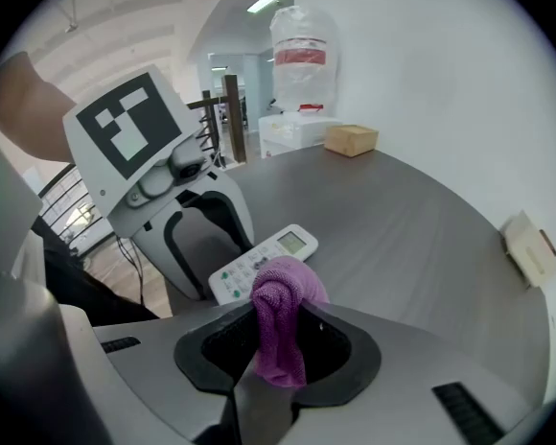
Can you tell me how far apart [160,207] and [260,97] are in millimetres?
4428

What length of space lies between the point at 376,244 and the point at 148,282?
150.1 cm

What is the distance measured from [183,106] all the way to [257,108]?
14.593ft

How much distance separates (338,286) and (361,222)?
12.5 centimetres

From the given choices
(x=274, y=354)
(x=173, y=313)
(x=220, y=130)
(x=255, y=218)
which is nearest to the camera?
(x=274, y=354)

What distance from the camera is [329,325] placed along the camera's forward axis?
0.065 metres

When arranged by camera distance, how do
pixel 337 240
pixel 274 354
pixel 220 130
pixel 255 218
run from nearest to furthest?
pixel 274 354, pixel 337 240, pixel 255 218, pixel 220 130

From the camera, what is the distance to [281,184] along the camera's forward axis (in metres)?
0.311

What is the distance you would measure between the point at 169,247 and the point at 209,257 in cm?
8.4

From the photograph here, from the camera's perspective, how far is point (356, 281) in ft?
0.502

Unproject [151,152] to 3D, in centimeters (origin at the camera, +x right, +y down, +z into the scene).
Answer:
(-8.5, -4.9, 7.5)

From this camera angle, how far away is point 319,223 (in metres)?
0.222

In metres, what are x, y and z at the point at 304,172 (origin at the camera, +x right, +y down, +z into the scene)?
(0.066, -0.127, 0.352)

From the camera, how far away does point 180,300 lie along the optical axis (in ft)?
0.462

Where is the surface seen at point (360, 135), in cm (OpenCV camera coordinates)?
(27.4, -29.0, 40.3)

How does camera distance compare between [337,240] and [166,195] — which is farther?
[337,240]

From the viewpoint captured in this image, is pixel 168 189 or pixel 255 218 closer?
pixel 168 189

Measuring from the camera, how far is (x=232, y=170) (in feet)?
1.252

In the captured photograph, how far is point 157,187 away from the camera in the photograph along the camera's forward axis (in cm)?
9.1

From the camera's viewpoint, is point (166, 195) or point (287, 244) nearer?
point (166, 195)

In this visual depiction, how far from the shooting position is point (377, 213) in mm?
237

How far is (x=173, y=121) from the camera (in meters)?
0.080

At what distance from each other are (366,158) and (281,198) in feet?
1.258
